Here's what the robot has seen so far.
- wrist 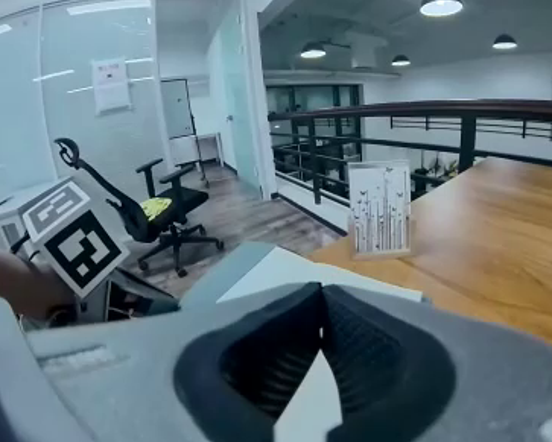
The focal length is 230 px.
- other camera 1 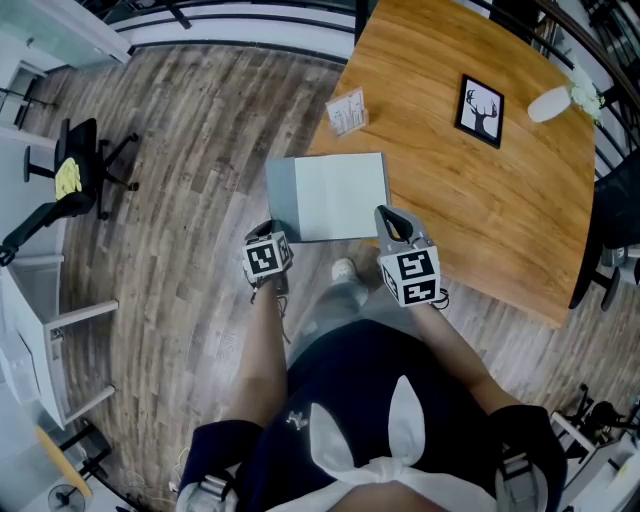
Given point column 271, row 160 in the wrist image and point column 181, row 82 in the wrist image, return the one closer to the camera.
Should be point column 271, row 160 in the wrist image.
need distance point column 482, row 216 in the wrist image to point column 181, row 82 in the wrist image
Estimated: 3.98 m.
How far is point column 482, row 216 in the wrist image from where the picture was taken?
0.34 m, roughly.
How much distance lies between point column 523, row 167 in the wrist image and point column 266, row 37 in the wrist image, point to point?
It's about 4.95 m.
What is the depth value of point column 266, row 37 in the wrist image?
About 3.75 m.
